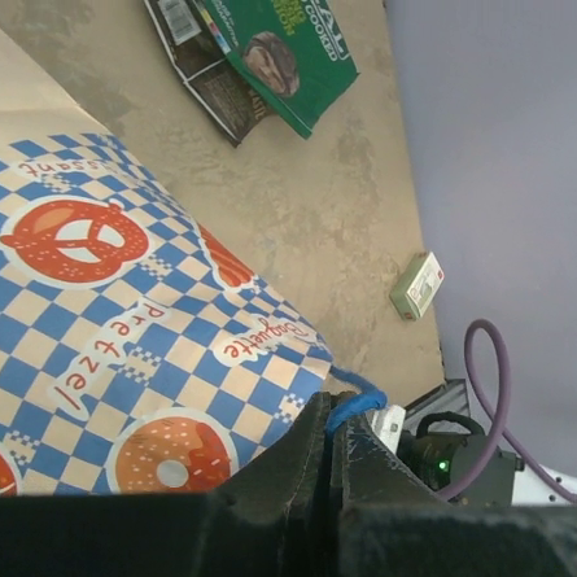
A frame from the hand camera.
the small white-green box camera distance: 78.5 cm.
the small white-green box - width: 6.1 cm.
